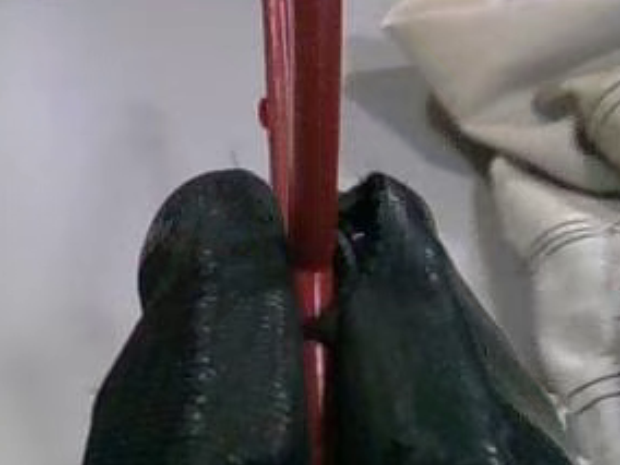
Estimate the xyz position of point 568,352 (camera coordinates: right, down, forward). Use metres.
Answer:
(0.065, 0.030, 0.235)

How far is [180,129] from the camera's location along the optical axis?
1.279ft

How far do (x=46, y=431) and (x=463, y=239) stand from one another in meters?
0.158

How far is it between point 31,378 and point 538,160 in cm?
20.3

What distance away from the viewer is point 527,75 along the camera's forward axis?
1.146 ft

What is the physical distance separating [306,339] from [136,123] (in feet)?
1.096

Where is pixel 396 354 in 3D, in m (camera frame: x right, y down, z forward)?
(0.006, 0.009, 0.068)

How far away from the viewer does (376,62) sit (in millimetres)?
457

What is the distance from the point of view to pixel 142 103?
415 mm

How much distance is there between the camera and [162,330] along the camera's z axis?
0.228ft

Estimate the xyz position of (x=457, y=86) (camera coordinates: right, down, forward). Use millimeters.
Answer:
(60, -60, 362)

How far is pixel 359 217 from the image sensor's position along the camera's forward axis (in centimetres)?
8.2

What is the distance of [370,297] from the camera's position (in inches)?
2.86

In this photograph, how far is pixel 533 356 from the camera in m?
0.267

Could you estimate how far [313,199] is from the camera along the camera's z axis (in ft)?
0.264
